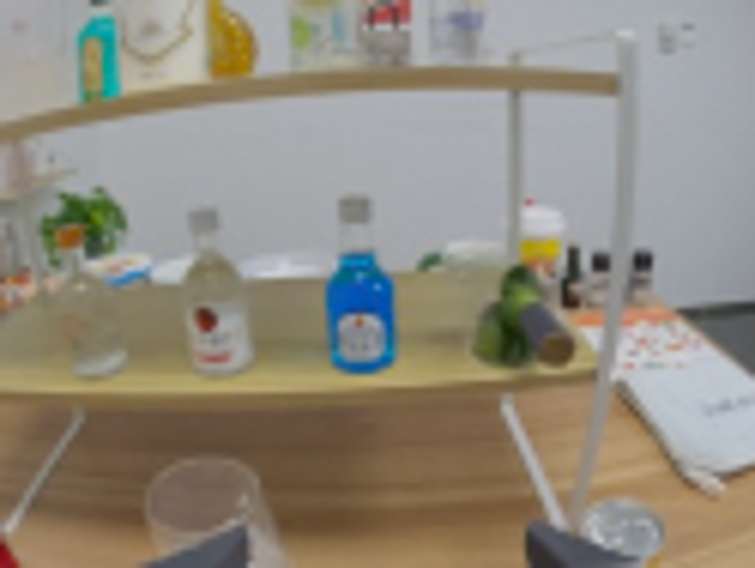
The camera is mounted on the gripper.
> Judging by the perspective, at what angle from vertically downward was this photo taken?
70 degrees.
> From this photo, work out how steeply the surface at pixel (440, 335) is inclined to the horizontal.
1 degree.
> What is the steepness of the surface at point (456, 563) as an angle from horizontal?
0 degrees.
